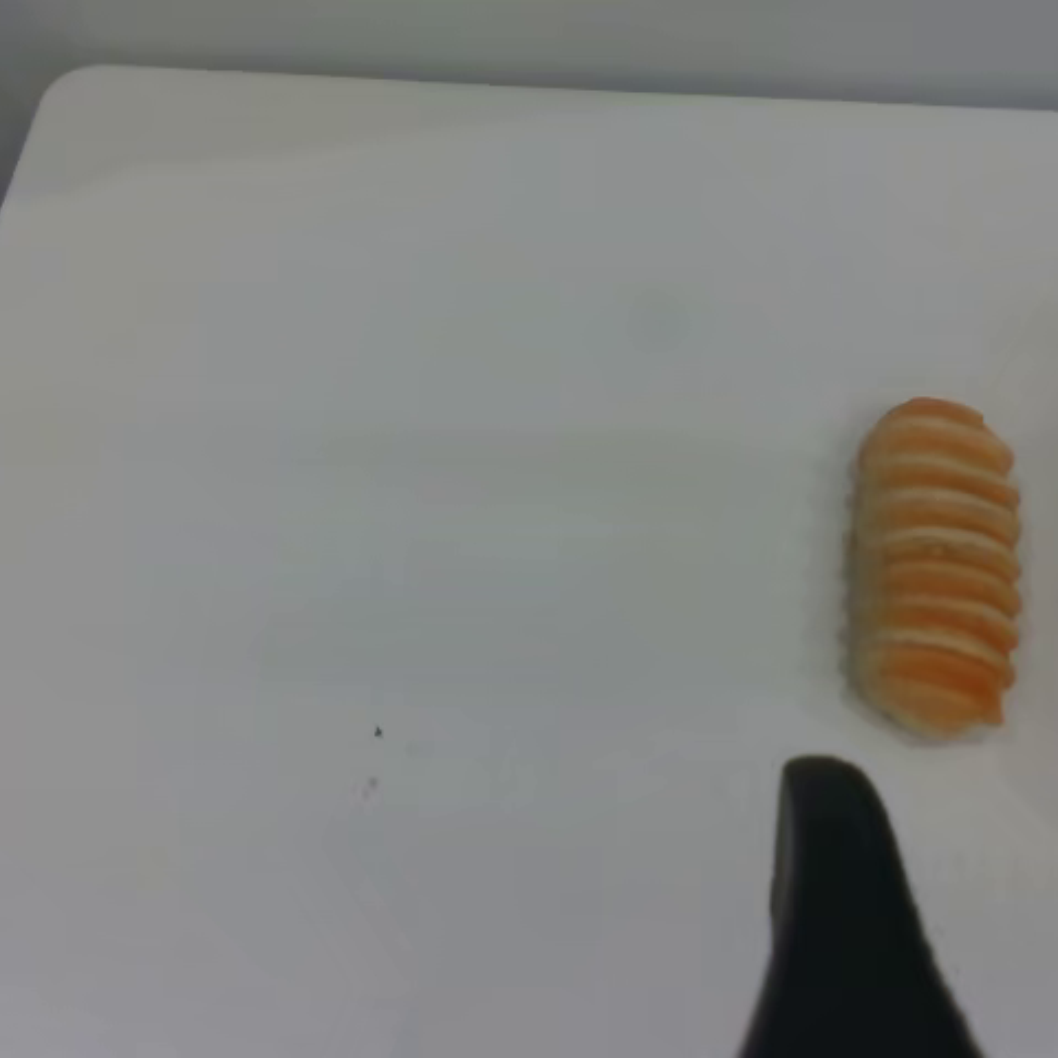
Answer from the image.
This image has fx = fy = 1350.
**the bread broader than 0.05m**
Yes.

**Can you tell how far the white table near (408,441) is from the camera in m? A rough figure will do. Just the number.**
0.58

